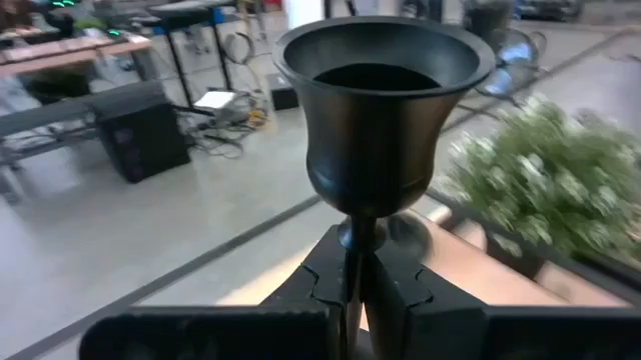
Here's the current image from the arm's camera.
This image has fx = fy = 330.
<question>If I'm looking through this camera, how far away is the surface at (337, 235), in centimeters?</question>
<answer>9.5 centimeters</answer>
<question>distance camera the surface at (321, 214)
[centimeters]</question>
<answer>185.3 centimeters</answer>
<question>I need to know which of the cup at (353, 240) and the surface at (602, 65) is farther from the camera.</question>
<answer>the surface at (602, 65)</answer>
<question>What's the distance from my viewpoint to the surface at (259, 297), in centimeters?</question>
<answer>23.4 centimeters</answer>
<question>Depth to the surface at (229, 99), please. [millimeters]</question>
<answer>3073 millimeters</answer>
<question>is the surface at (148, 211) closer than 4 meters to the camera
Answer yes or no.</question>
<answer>yes</answer>
